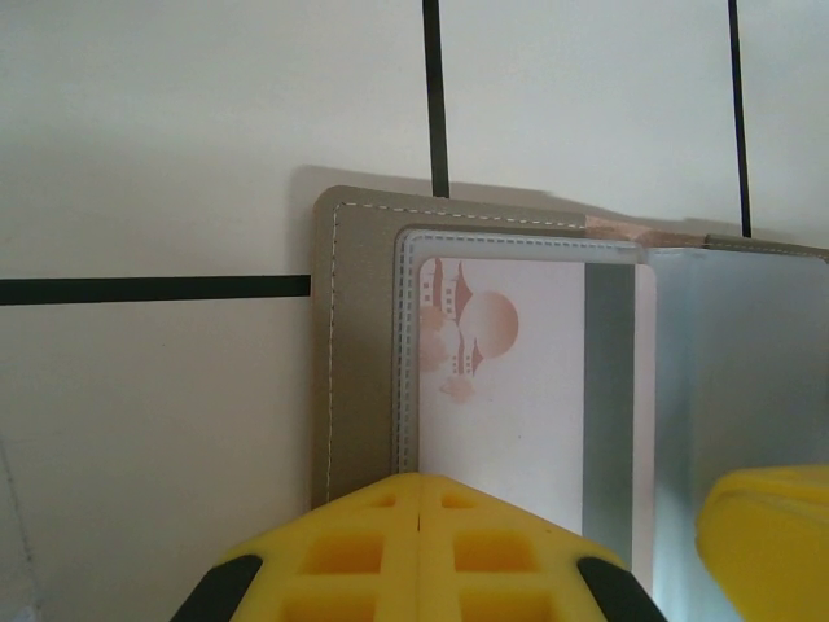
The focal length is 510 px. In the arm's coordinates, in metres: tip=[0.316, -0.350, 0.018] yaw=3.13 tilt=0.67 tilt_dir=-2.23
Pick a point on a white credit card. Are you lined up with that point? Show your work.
White credit card: pixel (518, 389)
Spot straight below the gripper: (401, 489)
Error right in the picture ≈ 0.020 m
Error up in the picture ≈ 0.020 m
Picture right, in the arm's axes = (cos(yaw), sin(yaw)) = (cos(3.13), sin(3.13)) = (-1.000, 0.012)
Picture up, in the arm's axes = (-sin(yaw), cos(yaw)) = (-0.012, -1.000)
Move = error right × picture right + error up × picture up = 0.020 × (-1.000, 0.012) + 0.020 × (-0.012, -1.000) = (-0.020, -0.020) m
Goal = tip + move = (0.316, -0.350) + (-0.020, -0.020) = (0.296, -0.370) m
Distance to move = √((-0.020)² + (-0.020)²) = 0.028 m
Lined up (within 0.02 m)? 0.028 ≥ 0.02, so no
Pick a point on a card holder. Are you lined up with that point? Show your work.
Card holder: pixel (356, 350)
Spot straight below the gripper: (401, 489)
Error right in the picture ≈ -0.011 m
Error up in the picture ≈ 0.028 m
Picture right, in the arm's axes = (cos(yaw), sin(yaw)) = (cos(3.13), sin(3.13)) = (-1.000, 0.012)
Picture up, in the arm's axes = (-sin(yaw), cos(yaw)) = (-0.012, -1.000)
Move = error right × picture right + error up × picture up = -0.011 × (-1.000, 0.012) + 0.028 × (-0.012, -1.000) = (0.011, -0.028) m
Goal = tip + move = (0.316, -0.350) + (0.011, -0.028) = (0.327, -0.378) m
Distance to move = √(0.011² + (-0.028)²) = 0.030 m
Lined up (within 0.02 m)? 0.030 ≥ 0.02, so no
